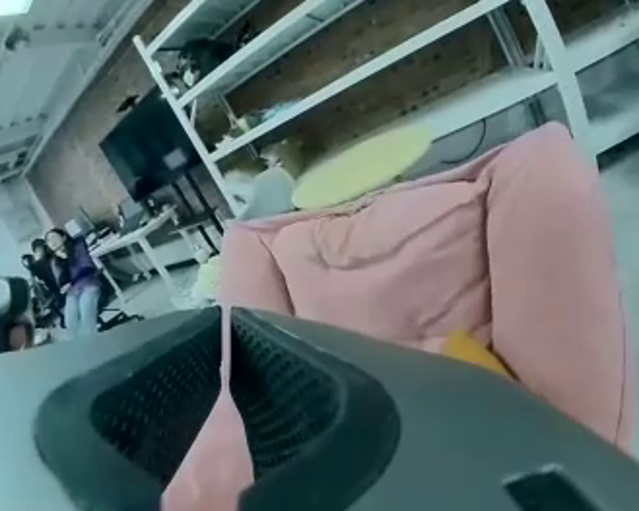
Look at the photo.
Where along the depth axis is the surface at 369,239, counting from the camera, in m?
0.474 m or so.
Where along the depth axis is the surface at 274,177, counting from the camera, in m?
1.639 m or so.
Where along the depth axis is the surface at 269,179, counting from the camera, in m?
1.667 m or so.
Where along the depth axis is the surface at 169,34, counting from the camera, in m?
1.270 m or so.
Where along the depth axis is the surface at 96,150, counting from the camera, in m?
2.778 m or so.
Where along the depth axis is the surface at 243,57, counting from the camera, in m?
1.317 m or so.
